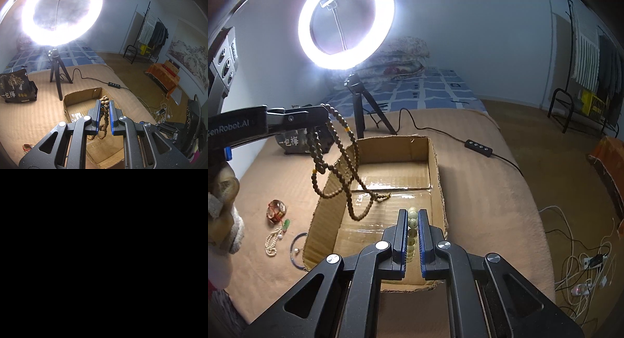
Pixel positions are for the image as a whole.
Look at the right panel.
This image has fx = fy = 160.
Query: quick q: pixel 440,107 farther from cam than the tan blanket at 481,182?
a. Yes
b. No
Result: a.
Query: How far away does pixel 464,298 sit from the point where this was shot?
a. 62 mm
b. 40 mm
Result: b.
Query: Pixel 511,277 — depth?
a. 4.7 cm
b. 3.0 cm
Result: a.
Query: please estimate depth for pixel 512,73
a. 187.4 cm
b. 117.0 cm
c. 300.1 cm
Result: b.
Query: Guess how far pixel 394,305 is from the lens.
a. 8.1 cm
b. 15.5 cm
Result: b.
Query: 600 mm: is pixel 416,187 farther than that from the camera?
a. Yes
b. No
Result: b.
